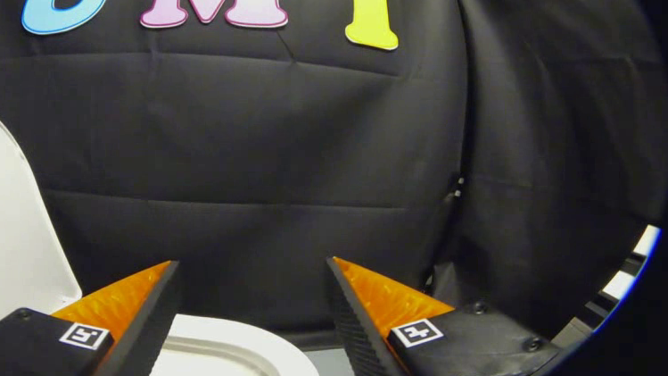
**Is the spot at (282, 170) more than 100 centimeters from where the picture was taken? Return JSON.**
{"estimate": false}

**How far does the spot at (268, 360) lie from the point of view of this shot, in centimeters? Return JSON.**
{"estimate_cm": 34.8}

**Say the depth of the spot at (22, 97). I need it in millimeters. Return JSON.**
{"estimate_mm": 371}

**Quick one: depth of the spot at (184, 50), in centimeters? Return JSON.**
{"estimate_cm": 53.1}

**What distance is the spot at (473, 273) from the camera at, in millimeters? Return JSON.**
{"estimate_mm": 835}

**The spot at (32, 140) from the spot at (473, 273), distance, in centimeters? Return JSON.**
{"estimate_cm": 131.9}

